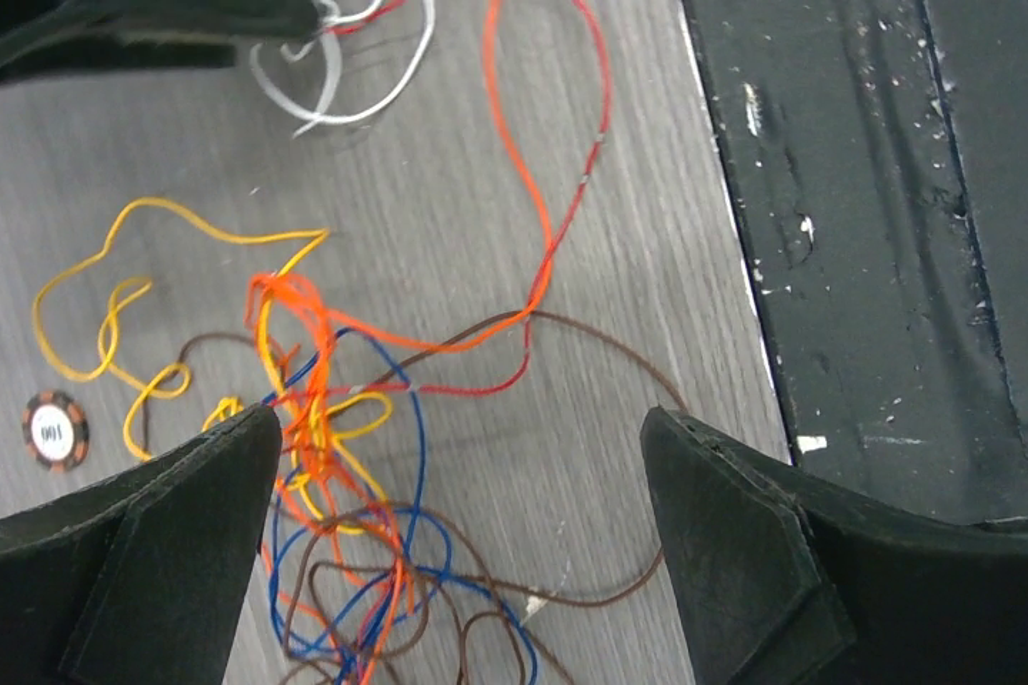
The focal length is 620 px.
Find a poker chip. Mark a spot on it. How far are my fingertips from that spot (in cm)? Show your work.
Where the fingertips would meet: at (469, 420), depth ≈ 14.9 cm
Poker chip: at (56, 421), depth ≈ 29.6 cm
Ahead = object depth − fingertip depth = 29.6 − 14.9 = 14.7 cm
Right of the fingertips ≈ -20.3 cm
Down from the fingertips ≈ 1.9 cm
Straight-line distance = √(ahead² + right² + down²) = √(14.7² + (-20.3)² + 1.9²) = 25.1 cm
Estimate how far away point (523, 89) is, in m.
0.216
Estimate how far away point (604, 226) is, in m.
0.213
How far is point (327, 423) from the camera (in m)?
0.254
